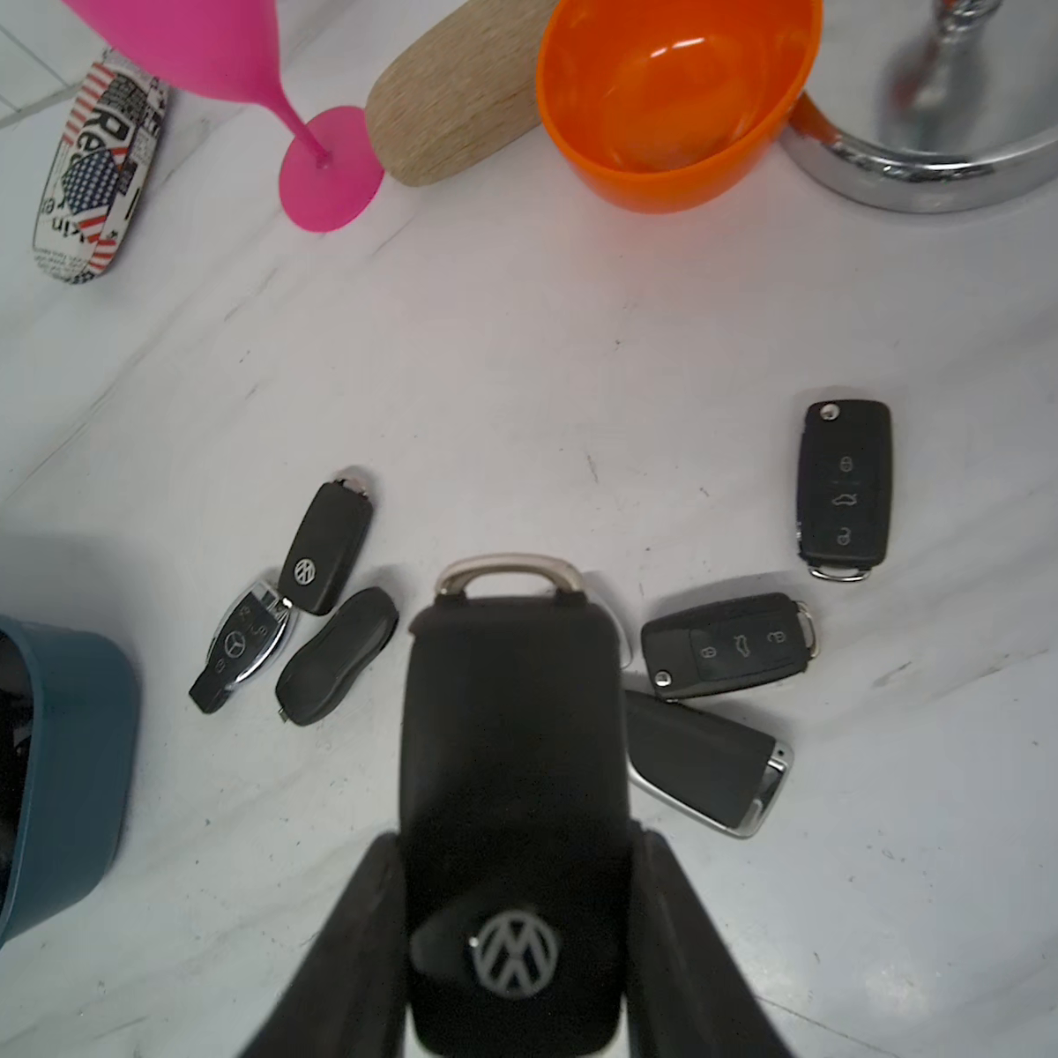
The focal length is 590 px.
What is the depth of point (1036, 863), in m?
0.22
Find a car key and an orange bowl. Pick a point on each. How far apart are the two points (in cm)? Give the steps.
Car key: at (732, 644), depth ≈ 24.4 cm
Orange bowl: at (667, 82), depth ≈ 28.3 cm
Difference in the image plane ≈ 24.4 cm
Depth difference = 28.3 - 24.4 = 3.9 cm
Straight-line distance = √(difference in the image plane² + depth difference²) = √(24.4² + 3.9²) = 24.7 cm
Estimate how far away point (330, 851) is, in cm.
30.0
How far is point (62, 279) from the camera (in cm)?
39.1
